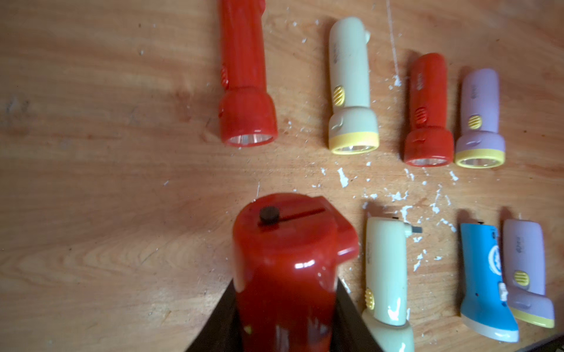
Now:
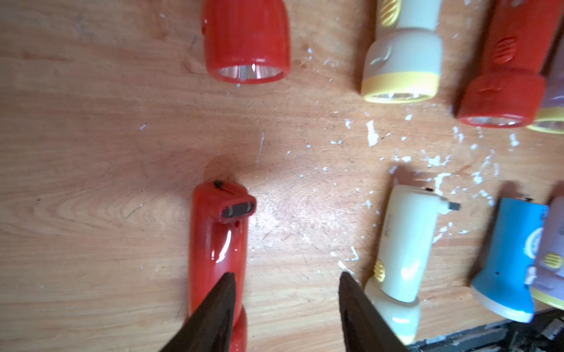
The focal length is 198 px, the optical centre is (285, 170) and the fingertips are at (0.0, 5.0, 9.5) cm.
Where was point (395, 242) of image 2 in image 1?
[376, 267]
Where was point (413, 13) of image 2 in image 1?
[353, 98]
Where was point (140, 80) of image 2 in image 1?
[168, 149]
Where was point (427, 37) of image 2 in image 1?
[365, 111]
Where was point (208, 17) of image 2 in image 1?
[224, 107]
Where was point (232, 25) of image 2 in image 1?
[239, 112]
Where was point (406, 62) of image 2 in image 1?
[354, 126]
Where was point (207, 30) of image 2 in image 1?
[223, 115]
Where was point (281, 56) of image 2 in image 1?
[271, 127]
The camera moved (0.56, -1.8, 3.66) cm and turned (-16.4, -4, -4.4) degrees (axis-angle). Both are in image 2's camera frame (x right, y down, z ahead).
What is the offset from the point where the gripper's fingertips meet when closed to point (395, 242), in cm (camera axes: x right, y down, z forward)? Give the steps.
In image 1: (376, 267)
Lens distortion: small
With the camera's turn undone = (376, 267) rotated by (16.4, 4, 4.4) degrees = (378, 212)
Shift in y = 212 - 242 = -30 px
Pixels from centre = 212 - 170 = 42 px
Depth = (focal length · move down - pixels from centre · move ahead) / shift = (198 · (-1.8) - 42 · 3.66) / (-30) = (-356.4 - 153.72) / (-30) = -510.12 / (-30) = 17.0 cm
Right of the camera ≈ 9.4 cm
Down from the camera ≈ 5.8 cm
Offset = (right, down, depth) - fingertips = (9.4, 5.8, 17.0) - (0.0, 5.0, 9.5) = (9.4, 0.8, 7.5) cm
Between the fingers? no
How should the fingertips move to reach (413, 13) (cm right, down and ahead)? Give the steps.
In image 1: (353, 98)
Lens distortion: small
With the camera's turn undone = (353, 98) rotated by (16.4, 4, 4.4) degrees = (391, 28)
Shift in x = 391 - 413 = -22 px
Pixels from centre = 391 - 285 = 106 px
Depth = (focal length · move right - pixels from centre · move ahead) / shift = (198 · 0.56 - 106 · 3.66) / (-22) = (110.88 - 387.96) / (-22) = -277.08 / (-22) = 12.6 cm
Right of the camera ≈ 8.2 cm
Down from the camera ≈ -9.4 cm
Offset = (right, down, depth) - fingertips = (8.2, -9.4, 12.6) - (0.0, 5.0, 9.5) = (8.2, -14.4, 3.1) cm
Between the fingers? no
